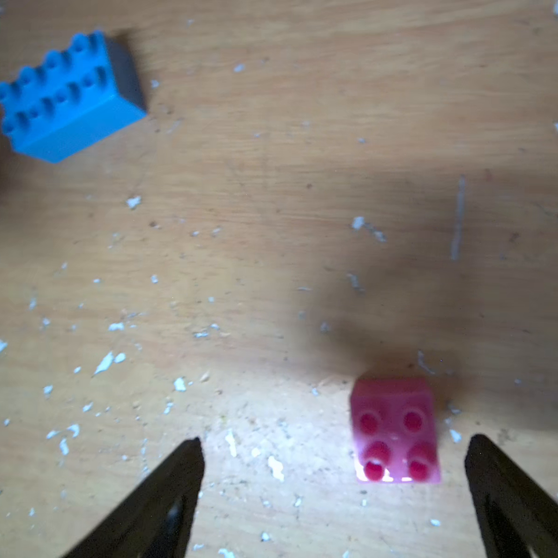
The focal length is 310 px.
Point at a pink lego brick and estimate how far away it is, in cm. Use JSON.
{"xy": [393, 421], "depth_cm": 11.6}
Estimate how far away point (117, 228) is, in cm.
16.5
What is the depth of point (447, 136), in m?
0.132
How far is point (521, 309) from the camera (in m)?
0.126
